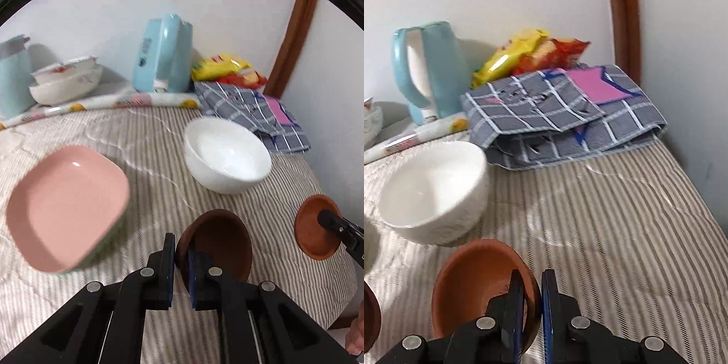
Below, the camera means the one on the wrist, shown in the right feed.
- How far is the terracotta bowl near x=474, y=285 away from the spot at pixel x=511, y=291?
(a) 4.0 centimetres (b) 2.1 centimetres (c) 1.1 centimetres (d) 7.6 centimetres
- (a) 4.0 centimetres
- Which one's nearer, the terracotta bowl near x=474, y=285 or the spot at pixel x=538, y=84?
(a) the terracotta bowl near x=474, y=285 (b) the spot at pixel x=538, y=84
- (a) the terracotta bowl near x=474, y=285
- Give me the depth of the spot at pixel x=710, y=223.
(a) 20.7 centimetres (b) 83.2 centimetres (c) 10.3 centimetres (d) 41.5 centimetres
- (a) 20.7 centimetres
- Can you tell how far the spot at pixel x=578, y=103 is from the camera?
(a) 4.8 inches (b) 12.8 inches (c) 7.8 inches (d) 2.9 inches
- (b) 12.8 inches
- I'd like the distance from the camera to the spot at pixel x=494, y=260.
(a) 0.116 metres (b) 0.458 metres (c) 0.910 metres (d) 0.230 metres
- (a) 0.116 metres
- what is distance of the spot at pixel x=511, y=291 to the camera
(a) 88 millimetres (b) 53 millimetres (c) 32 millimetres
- (a) 88 millimetres
